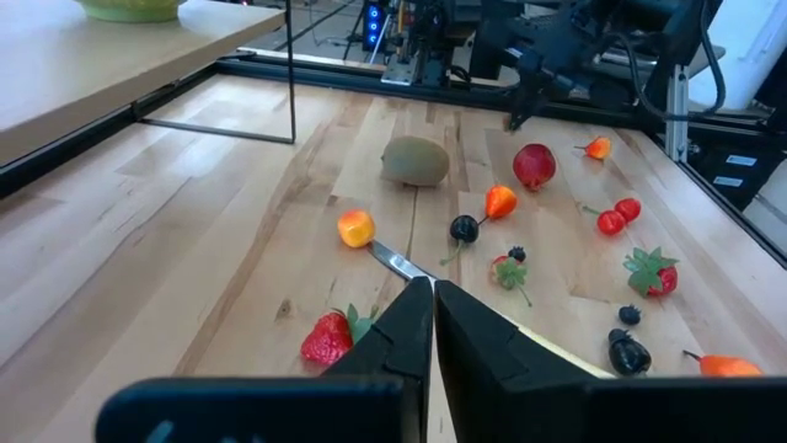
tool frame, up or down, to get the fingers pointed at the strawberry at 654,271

Down

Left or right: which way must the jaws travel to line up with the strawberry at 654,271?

Right

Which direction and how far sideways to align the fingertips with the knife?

Left 0.4 inches

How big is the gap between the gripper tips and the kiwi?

12.5 inches

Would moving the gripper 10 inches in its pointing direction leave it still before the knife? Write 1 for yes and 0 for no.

0

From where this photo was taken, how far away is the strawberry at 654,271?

12.7 inches

